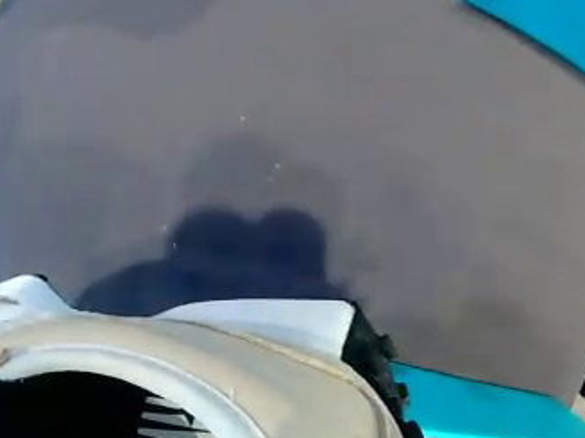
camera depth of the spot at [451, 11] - 34.9 centimeters
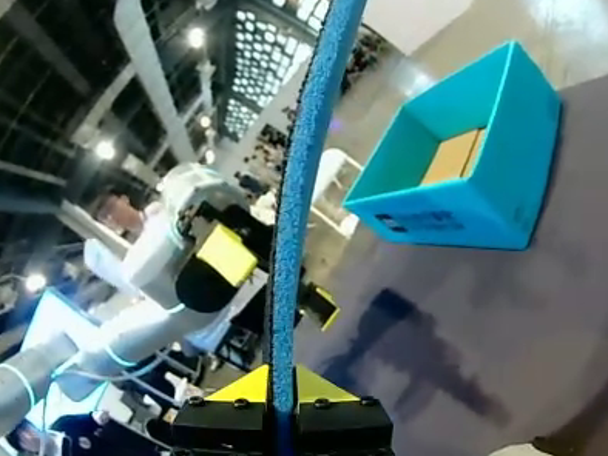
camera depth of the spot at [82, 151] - 550.3 centimeters
